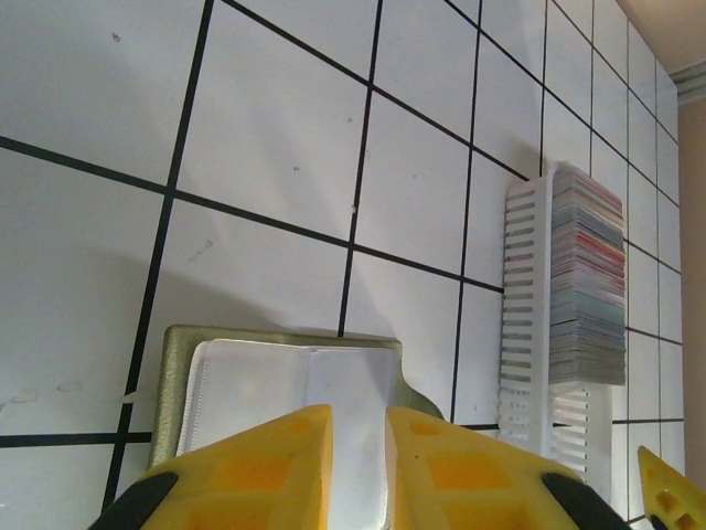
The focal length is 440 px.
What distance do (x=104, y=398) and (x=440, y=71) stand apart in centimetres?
28.2

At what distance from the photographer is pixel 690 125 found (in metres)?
0.693

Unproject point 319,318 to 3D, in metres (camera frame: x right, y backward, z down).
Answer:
(-0.016, -0.227, 0.026)

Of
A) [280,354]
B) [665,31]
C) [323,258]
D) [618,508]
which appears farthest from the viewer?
[665,31]

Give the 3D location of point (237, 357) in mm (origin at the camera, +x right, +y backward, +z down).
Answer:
(-48, -183, 38)

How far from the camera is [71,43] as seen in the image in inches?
6.50

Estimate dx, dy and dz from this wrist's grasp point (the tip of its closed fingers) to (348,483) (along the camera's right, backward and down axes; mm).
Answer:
(-3, -125, 74)

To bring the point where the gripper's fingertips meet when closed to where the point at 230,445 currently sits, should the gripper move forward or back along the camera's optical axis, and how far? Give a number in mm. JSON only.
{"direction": "back", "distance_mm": 22}

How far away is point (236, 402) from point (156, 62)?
148mm

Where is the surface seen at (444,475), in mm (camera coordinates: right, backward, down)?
(15, -72, 34)

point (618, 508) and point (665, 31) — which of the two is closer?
point (618, 508)

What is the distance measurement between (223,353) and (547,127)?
359mm

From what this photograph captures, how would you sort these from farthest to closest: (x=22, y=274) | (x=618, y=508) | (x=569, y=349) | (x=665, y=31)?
1. (x=665, y=31)
2. (x=618, y=508)
3. (x=569, y=349)
4. (x=22, y=274)

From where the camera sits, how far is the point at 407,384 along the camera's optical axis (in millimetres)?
263

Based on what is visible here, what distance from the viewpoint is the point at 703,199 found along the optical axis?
0.656 m

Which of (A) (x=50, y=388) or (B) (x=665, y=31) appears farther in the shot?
(B) (x=665, y=31)

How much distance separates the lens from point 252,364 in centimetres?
18.6

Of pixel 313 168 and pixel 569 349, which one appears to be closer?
pixel 313 168

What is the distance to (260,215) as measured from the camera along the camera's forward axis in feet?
0.691

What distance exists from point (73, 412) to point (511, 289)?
27.9cm

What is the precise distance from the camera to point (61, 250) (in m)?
0.159

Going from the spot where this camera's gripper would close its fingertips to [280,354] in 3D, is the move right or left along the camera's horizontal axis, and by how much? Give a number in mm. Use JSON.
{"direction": "left", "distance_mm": 33}

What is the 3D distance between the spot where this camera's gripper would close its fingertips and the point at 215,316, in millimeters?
118

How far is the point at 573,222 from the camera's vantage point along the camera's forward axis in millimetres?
297

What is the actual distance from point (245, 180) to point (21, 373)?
0.116 metres

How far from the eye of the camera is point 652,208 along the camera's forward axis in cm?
56.2

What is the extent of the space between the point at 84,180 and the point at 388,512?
0.219m
